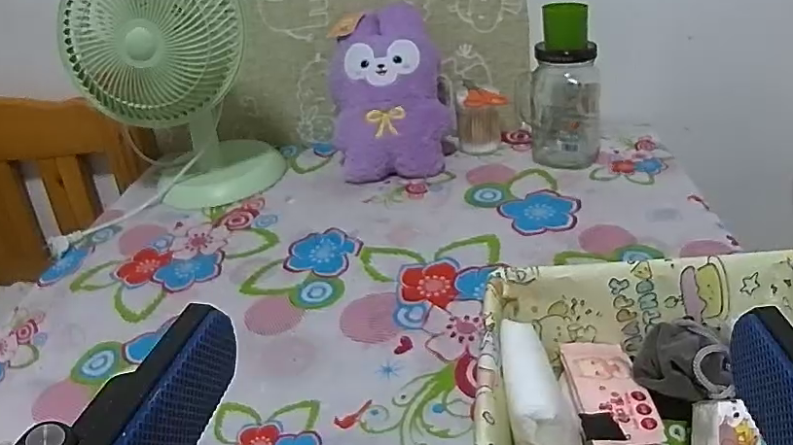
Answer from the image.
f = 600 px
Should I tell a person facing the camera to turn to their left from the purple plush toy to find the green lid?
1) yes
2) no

1) yes

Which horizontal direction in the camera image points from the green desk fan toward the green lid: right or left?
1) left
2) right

2) right

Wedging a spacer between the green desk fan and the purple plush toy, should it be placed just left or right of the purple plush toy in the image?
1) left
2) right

1) left

